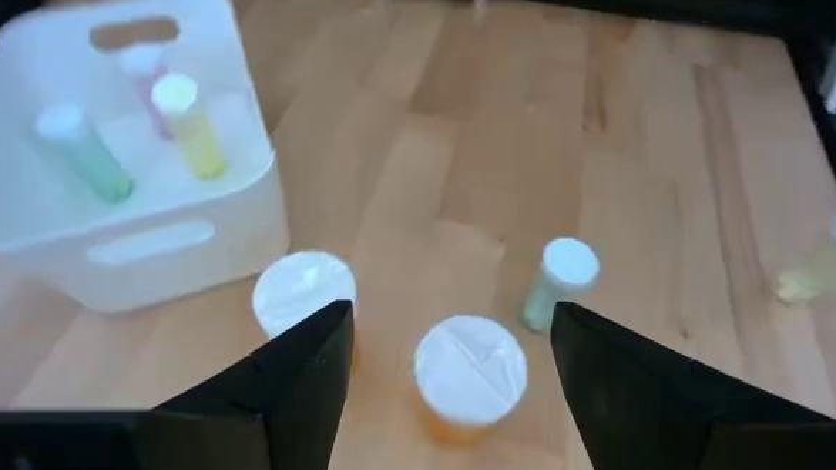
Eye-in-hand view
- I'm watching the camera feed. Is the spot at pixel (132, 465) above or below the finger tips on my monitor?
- below
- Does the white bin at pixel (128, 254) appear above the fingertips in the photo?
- yes
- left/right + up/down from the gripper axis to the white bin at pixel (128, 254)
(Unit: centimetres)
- left 14.8 cm, down 2.3 cm
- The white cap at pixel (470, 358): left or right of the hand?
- right
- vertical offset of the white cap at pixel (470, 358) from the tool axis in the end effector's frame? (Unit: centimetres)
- down 5.0 cm
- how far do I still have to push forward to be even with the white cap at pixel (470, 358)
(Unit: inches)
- 2.5 in
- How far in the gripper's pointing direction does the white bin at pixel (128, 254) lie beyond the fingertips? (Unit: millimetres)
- 112 mm
